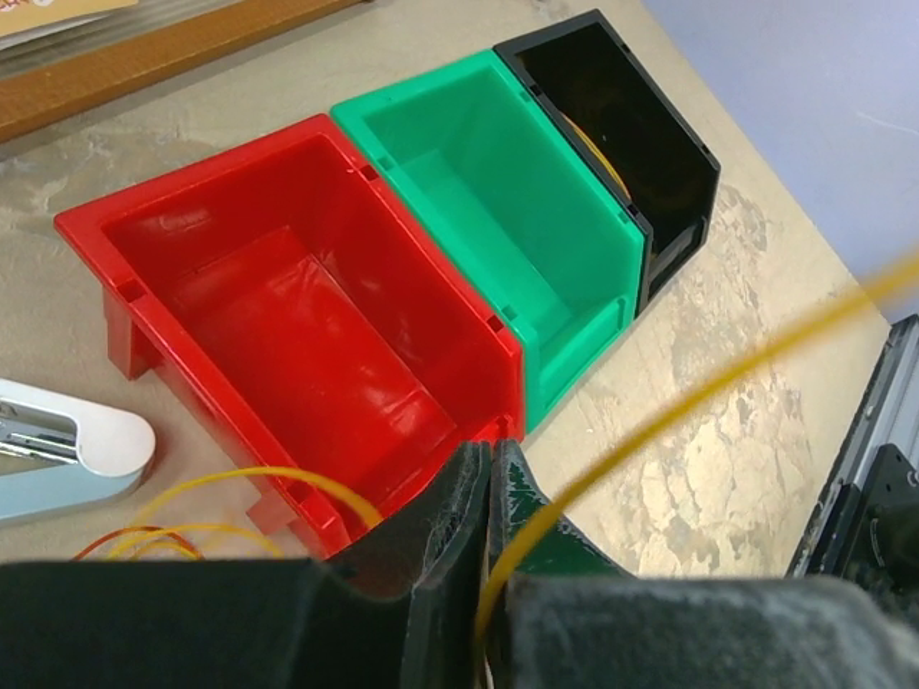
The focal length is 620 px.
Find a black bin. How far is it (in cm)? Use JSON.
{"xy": [570, 61], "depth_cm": 42.5}
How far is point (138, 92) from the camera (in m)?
0.32
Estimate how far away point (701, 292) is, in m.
0.50
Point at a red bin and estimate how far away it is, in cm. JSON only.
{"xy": [292, 302], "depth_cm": 31.8}
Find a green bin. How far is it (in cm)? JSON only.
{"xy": [511, 204], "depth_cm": 39.4}
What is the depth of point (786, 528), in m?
0.45
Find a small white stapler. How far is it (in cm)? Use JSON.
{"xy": [89, 438], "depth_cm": 23.1}
